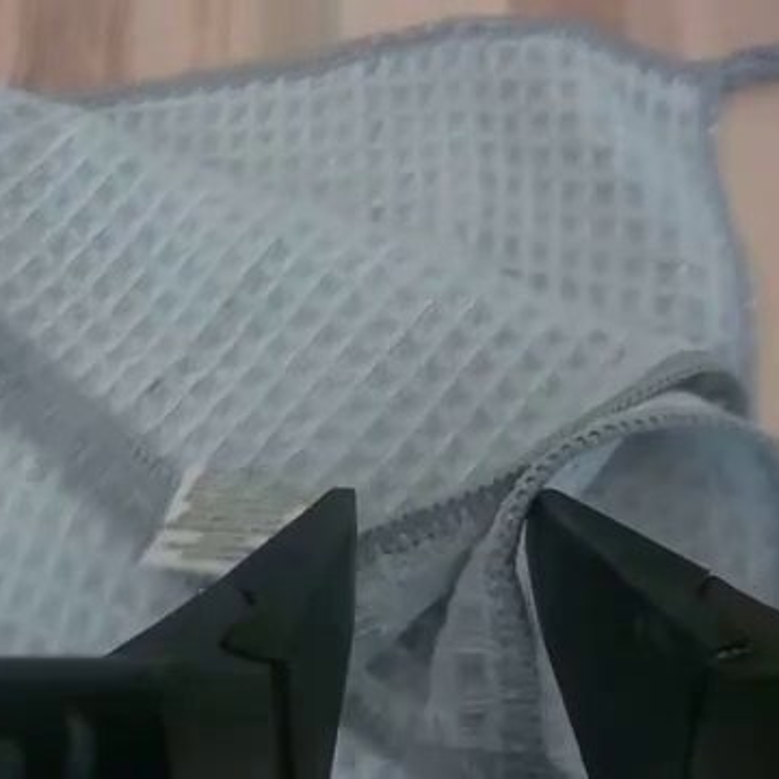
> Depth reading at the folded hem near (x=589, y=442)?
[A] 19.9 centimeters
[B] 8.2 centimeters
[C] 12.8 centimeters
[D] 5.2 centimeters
[C]
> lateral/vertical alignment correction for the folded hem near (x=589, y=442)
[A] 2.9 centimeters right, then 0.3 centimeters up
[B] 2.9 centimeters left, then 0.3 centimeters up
[A]
